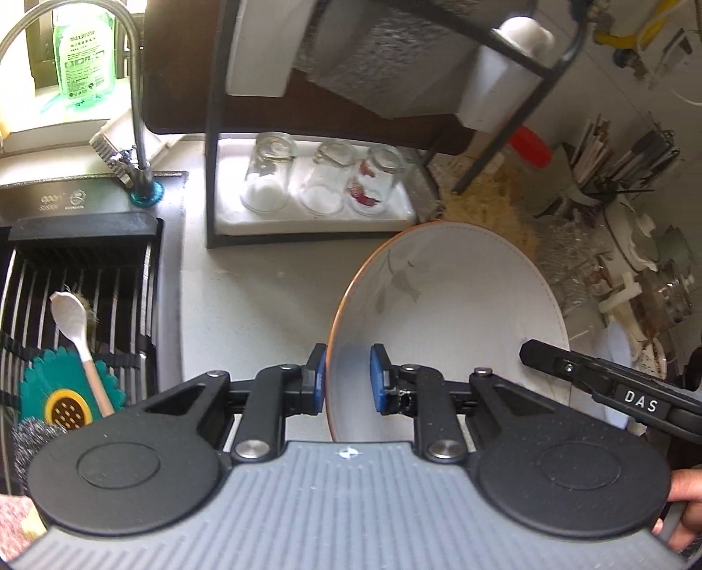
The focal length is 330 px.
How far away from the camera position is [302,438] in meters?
0.285

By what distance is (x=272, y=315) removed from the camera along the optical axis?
0.334 m

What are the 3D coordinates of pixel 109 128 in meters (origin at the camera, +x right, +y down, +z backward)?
(-0.309, -0.189, -0.307)

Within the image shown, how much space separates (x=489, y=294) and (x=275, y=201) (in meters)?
0.274

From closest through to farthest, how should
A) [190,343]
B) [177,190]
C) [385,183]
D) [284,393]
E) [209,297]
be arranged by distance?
[284,393]
[190,343]
[209,297]
[177,190]
[385,183]

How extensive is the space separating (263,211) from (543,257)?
16.28 inches

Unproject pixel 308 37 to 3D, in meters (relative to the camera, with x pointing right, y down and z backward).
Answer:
(-0.028, -0.158, -0.176)

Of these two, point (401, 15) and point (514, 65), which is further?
point (514, 65)

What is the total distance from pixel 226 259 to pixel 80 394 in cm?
25.1

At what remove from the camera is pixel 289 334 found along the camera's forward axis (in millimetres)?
331

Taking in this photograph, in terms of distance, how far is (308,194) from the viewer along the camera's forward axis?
41.8 centimetres

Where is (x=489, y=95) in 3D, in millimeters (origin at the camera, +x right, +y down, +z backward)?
(131, -171, -259)

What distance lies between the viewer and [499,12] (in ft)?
0.557

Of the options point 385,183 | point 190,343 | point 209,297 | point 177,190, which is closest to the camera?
point 190,343

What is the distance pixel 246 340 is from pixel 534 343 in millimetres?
256

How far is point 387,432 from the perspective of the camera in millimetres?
159

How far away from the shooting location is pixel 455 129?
0.389 m

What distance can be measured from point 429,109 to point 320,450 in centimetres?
30.4

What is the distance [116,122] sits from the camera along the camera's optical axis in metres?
0.313

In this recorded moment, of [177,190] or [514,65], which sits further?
[177,190]

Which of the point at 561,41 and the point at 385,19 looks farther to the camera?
the point at 561,41

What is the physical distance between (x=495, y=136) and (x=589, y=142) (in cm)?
30.7

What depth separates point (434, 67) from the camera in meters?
0.222
